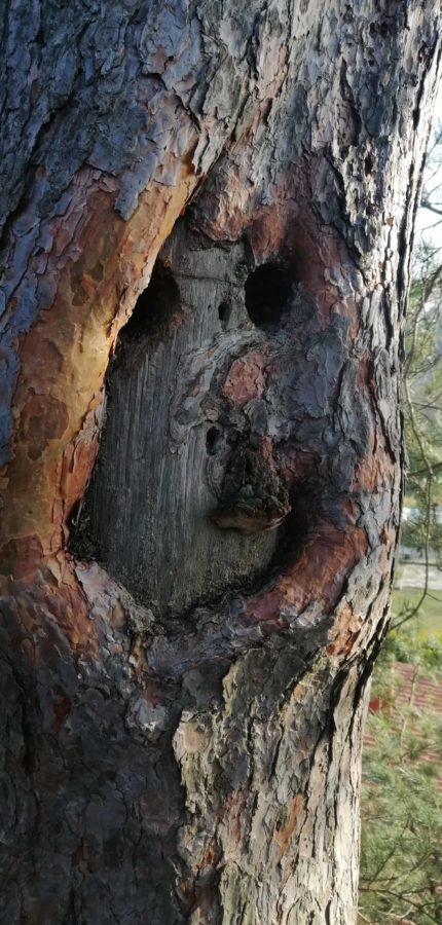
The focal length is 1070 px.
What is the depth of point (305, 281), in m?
0.996
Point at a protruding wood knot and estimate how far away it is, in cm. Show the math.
Position in the image: (251, 495)
Edges: (250, 449), (252, 532)
Apparent size = √((252 − 250)² + (532 − 449)²) = 83 px
Real size ≈ 7.5 cm
Depth = focal length × real size ÷ apparent size = 1070 × 7.5 ÷ 83 = 96.7 cm
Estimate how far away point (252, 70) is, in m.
0.912
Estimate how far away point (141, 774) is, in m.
0.902
